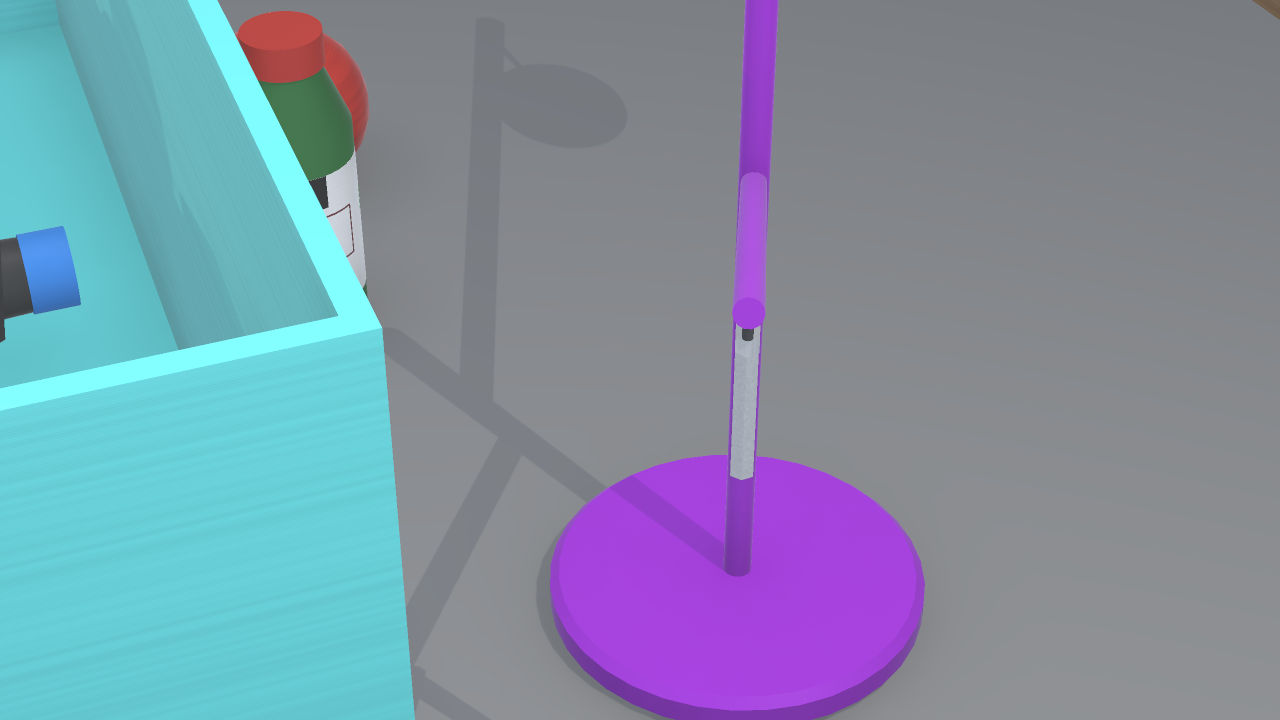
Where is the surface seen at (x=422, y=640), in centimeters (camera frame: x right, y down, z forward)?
(-7.0, 9.1, 68.3)

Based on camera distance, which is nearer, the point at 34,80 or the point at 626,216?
the point at 626,216

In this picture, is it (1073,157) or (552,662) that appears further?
(1073,157)

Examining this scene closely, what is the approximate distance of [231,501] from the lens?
457 millimetres

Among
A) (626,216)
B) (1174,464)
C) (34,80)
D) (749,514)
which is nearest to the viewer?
(749,514)

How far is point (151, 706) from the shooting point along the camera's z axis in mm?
482

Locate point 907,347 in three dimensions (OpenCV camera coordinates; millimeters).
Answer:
(103, -5, 813)

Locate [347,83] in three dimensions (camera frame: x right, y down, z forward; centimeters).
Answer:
(-12.1, -11.4, 87.2)

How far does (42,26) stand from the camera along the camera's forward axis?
101.2 cm

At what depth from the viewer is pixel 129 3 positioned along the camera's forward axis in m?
0.702

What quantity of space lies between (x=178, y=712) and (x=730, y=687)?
211 millimetres

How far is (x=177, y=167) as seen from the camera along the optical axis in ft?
2.211

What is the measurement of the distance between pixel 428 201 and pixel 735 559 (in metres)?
0.277

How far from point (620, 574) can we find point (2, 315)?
211 millimetres

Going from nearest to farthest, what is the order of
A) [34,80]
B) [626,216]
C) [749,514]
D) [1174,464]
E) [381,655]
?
[381,655]
[749,514]
[1174,464]
[626,216]
[34,80]

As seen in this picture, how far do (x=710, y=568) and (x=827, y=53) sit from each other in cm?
38.3

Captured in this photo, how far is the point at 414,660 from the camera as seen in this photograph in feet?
2.216

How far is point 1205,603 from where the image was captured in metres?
0.699

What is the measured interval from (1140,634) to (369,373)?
0.334 metres

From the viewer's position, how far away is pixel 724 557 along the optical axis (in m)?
0.687

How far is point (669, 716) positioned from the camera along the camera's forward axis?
25.64 inches

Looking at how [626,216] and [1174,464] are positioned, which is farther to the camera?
[626,216]

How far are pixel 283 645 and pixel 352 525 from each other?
0.036m
